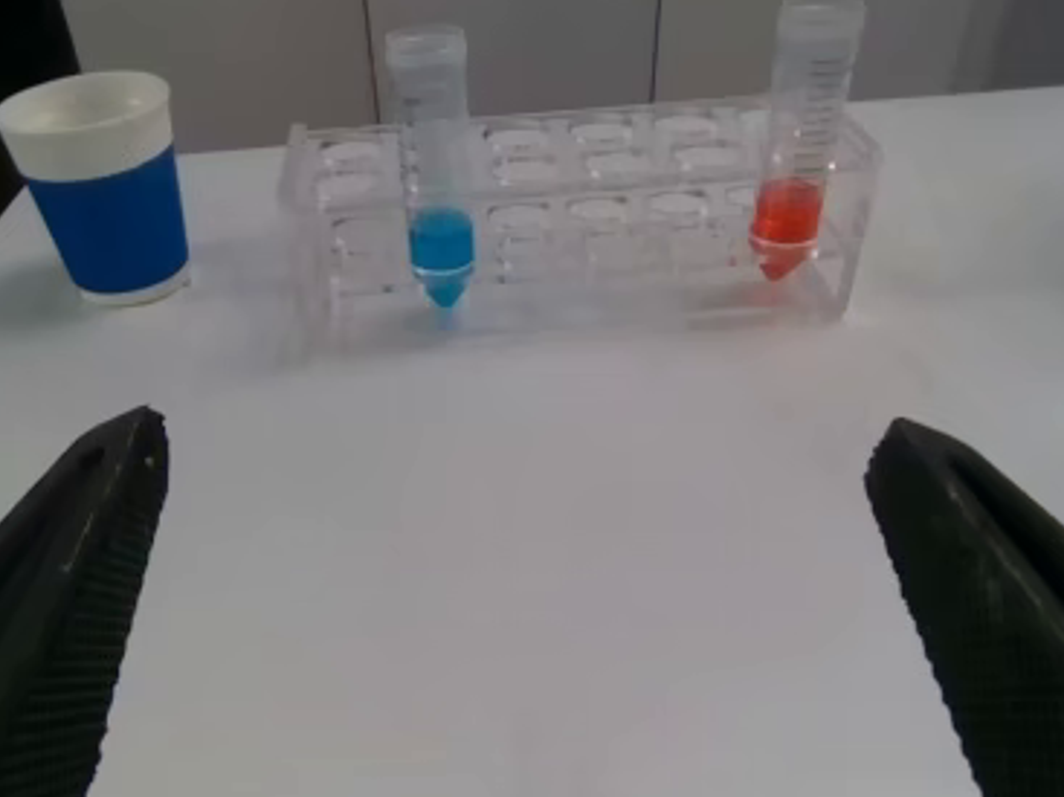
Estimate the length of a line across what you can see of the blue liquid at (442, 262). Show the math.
Physical span: about 4.2 cm
Opposite edges: (442, 207), (442, 305)
Apparent span = 305 - 207 = 98 px
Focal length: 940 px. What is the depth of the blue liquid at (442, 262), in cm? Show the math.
Distance = focal length * physical span / apparent span = 940 * 4.2 / 98 = 40.3 cm
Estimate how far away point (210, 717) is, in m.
0.275
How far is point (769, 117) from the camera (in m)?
0.375
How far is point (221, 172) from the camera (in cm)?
57.1
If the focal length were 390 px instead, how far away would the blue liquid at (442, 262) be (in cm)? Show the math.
Distance = focal length * physical span / apparent span = 390 * 4.2 / 98 = 16.7 cm
